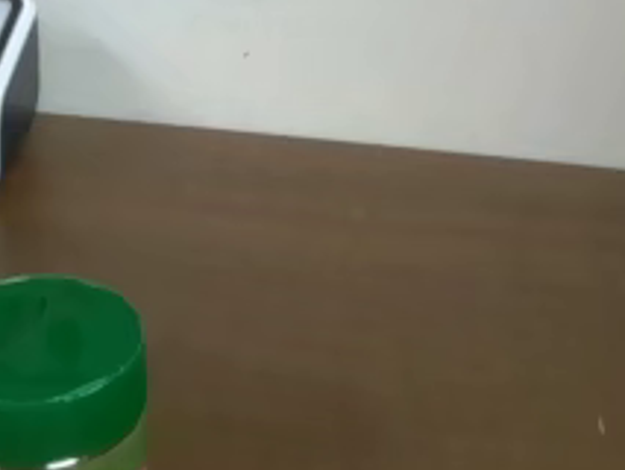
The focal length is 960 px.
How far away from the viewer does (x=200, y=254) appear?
1.614 ft

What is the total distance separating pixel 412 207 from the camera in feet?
1.840

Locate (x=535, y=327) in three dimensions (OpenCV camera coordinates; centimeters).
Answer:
(10.1, 4.3, 46.0)

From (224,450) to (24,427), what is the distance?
0.125m

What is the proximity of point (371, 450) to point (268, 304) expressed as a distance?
106 millimetres

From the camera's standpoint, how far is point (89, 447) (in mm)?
260

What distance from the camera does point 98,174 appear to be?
1.844ft

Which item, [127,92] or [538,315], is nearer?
[538,315]

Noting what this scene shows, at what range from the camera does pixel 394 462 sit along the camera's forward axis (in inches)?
14.52

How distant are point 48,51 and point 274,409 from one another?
0.342 meters

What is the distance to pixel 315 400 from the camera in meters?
0.396

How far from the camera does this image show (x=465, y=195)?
1.898 feet

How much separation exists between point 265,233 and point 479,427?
17.3 centimetres

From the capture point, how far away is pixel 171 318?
1.435 feet

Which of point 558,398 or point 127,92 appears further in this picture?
point 127,92

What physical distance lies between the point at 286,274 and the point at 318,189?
101 millimetres

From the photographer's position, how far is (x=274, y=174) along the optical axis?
22.90 inches

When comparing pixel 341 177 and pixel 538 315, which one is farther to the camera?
pixel 341 177

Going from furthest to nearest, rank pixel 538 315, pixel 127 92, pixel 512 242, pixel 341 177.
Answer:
pixel 127 92 → pixel 341 177 → pixel 512 242 → pixel 538 315

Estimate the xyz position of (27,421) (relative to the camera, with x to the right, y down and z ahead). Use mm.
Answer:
(-77, 50, 249)

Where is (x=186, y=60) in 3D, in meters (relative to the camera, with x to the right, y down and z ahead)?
(-0.084, -0.114, 0.616)

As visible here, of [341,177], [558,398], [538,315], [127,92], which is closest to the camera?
[558,398]

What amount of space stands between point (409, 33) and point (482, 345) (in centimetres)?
23.3
